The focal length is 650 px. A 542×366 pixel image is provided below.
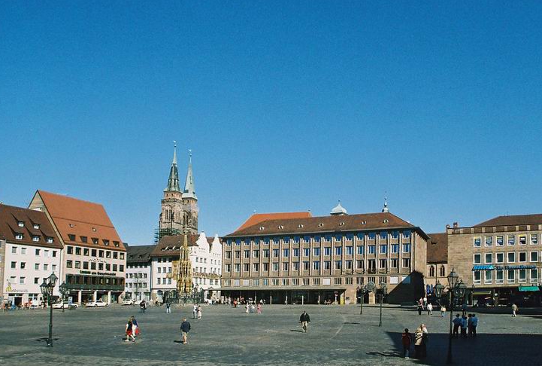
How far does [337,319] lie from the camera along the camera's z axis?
187 ft

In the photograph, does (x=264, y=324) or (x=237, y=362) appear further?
(x=264, y=324)

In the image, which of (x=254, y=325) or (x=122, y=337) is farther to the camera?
(x=254, y=325)

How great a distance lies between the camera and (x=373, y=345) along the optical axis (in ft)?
109

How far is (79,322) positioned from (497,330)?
32.5 metres

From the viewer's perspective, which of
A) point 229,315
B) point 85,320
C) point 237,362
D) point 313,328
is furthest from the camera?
point 229,315

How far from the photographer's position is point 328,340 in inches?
1407

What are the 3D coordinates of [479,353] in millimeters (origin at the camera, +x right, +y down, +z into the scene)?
(9497, 7738, 29421)

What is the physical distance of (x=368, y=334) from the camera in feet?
131

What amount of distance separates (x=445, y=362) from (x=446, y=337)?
13069mm

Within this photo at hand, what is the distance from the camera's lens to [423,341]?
27.5 m

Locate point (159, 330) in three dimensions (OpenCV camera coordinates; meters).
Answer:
(-7.53, 9.96, 44.64)

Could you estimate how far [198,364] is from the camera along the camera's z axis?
986 inches

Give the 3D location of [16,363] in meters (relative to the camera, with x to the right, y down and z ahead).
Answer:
(-9.77, 6.93, 25.56)

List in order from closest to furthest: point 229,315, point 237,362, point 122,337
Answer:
point 237,362, point 122,337, point 229,315

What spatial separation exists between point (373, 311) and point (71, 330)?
38910 millimetres

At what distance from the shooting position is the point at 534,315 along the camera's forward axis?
63.5 metres

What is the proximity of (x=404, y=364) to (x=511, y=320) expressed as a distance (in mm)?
33287

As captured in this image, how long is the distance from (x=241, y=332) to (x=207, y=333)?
2390mm

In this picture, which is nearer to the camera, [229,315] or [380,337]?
[380,337]

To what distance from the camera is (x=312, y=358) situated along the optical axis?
27.0 meters

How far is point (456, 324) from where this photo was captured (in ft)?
122

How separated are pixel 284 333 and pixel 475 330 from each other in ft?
38.1
